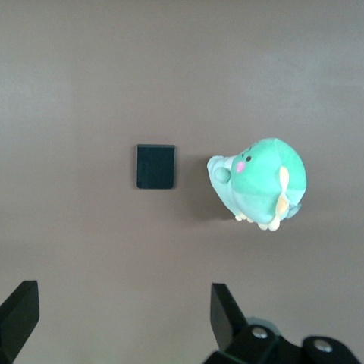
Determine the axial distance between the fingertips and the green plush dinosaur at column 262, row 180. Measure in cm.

About 24.1 cm.

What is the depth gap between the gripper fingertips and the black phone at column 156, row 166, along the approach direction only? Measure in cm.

About 41.4 cm.

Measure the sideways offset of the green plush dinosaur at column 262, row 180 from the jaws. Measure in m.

Right: 0.172 m.

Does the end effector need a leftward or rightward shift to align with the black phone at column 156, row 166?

Right.

